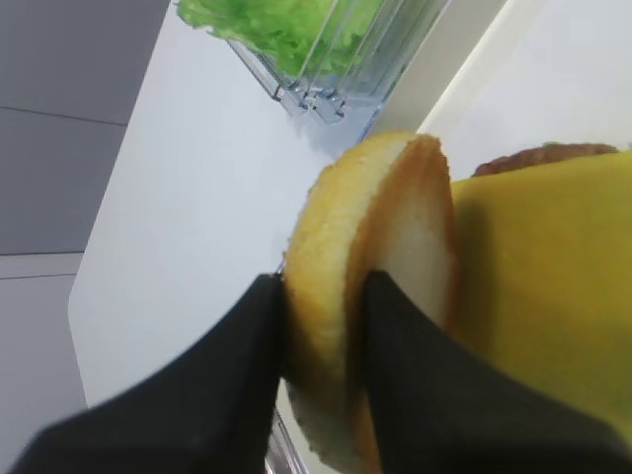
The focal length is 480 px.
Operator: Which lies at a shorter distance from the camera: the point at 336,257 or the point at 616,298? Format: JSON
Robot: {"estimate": "point at 336,257"}
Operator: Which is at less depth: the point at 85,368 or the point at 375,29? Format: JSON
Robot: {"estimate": "point at 375,29"}
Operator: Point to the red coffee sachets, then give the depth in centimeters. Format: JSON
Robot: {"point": null, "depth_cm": null}
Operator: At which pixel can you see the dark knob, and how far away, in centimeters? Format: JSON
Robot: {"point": null, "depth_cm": null}
